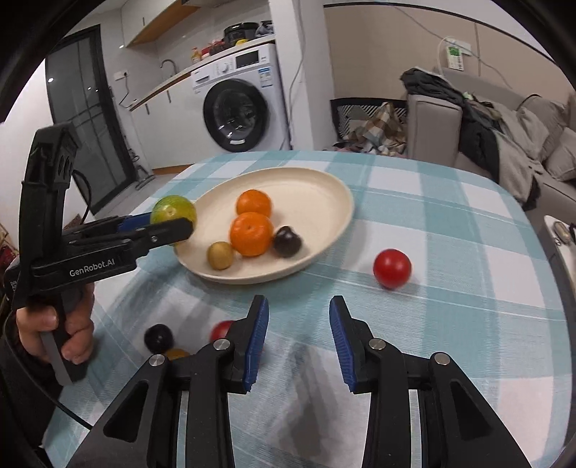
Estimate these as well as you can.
<question>quick q: the point at <282, 83> farther from cam than the plate at <317, 191>?
A: No B: Yes</question>
<answer>B</answer>
<question>Going by depth from the camera, is the dark plum at <158, 337> the nearer one relative to the small yellow-brown fruit at <220, 255>?
A: Yes B: No</question>
<answer>A</answer>
<question>The teal checked cloth at <450, 252> and the point at <241, 103>: how much farther off is the second one?
A: 107 cm B: 54 cm C: 27 cm D: 13 cm</question>
<answer>A</answer>
<question>Between the red tomato at <391, 268> and the point at <350, 241>, which is further from where the shot was taken?
A: the red tomato at <391, 268> B: the point at <350, 241></question>
<answer>B</answer>
<question>What's the camera depth reading for the point at <424, 306>?
A: 15 cm B: 27 cm C: 5 cm D: 9 cm</question>
<answer>A</answer>
<question>Which is further into the scene, the point at <266, 73> or the point at <337, 163>?
A: the point at <337, 163> B: the point at <266, 73></question>
<answer>B</answer>
